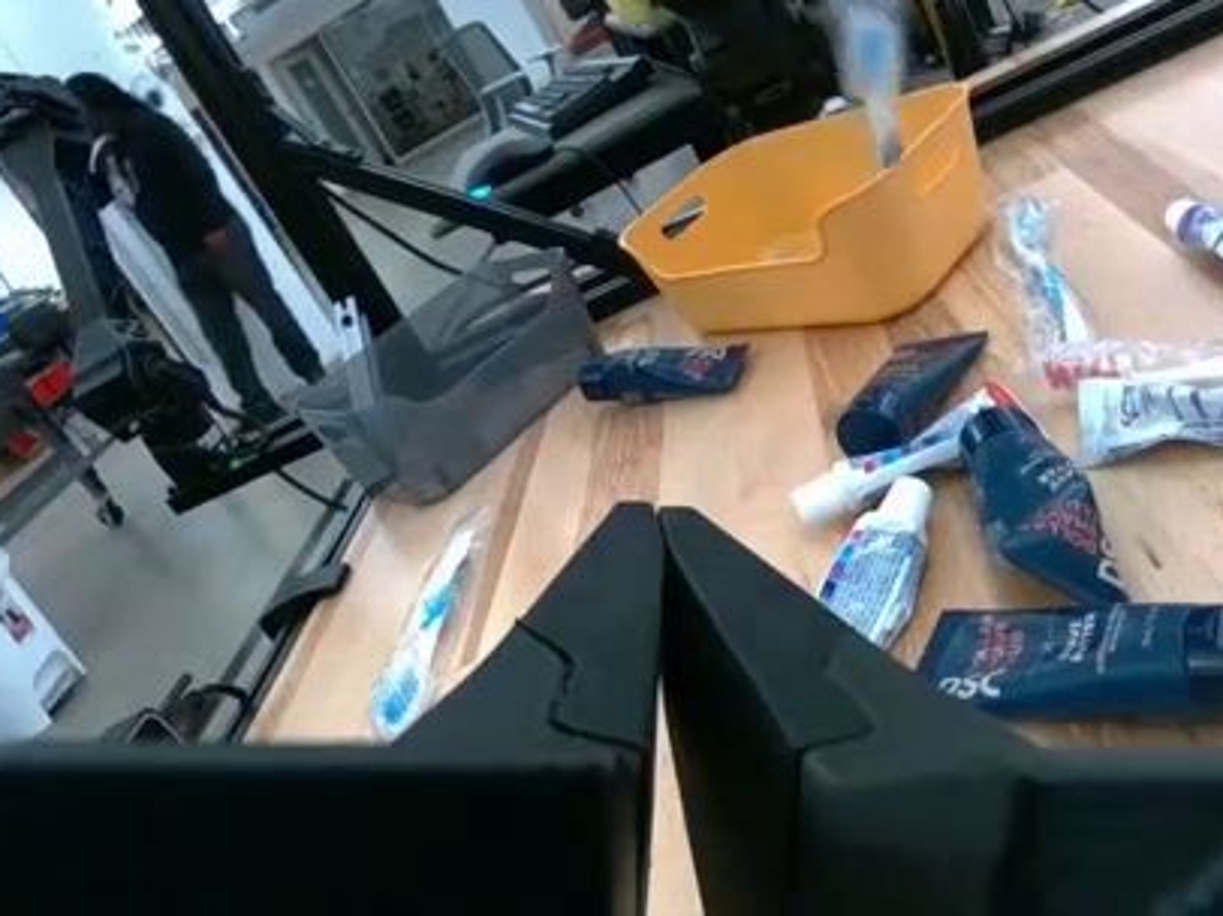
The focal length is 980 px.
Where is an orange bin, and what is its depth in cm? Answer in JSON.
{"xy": [793, 272], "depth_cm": 53.8}
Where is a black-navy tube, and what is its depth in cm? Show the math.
Position in the image: (1128, 661)
Opposite edges: (1116, 607), (1116, 718)
Size in pixels = 718 − 607 = 111 px
True size ≈ 2.9 cm
Distance from the camera = focal length × true size ÷ size in pixels = 980 × 2.9 ÷ 111 = 25.6 cm
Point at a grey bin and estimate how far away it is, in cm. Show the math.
Position in the image: (420, 408)
Opposite edges: (345, 466), (576, 292)
Size in pixels = √((576 − 345)² + (466 − 292)²) = 289 px
True size ≈ 20.0 cm
Distance from the camera = focal length × true size ÷ size in pixels = 980 × 20.0 ÷ 289 = 67.8 cm
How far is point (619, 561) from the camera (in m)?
0.088
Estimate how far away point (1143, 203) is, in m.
0.502
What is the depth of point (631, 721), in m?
0.061
